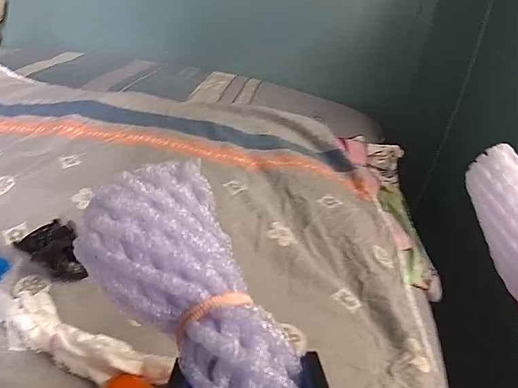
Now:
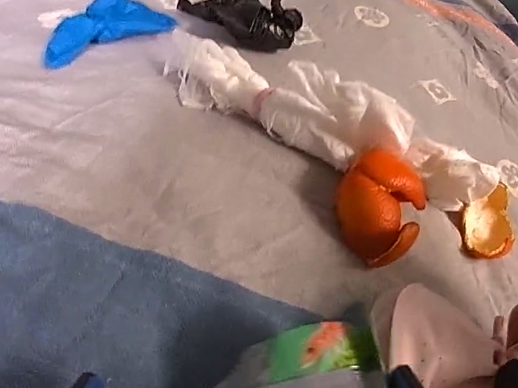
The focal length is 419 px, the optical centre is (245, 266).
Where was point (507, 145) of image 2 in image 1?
[290, 303]
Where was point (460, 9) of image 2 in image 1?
[279, 153]
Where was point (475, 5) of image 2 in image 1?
[299, 140]
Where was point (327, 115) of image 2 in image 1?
[86, 357]
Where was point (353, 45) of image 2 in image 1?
hidden
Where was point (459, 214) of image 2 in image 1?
out of view
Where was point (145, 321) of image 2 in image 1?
out of view
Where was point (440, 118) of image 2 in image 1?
hidden
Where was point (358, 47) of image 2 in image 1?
hidden
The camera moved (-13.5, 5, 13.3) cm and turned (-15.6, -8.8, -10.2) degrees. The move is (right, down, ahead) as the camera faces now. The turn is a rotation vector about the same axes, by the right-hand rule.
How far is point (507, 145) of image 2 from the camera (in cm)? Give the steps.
Same point in image 1: (290, 303)
Lens distortion: too large to triangulate
Depth ≈ 34.6 cm
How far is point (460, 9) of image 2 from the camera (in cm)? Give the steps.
Same point in image 1: (279, 153)
Lens distortion: too large to triangulate
Depth ≈ 54.6 cm
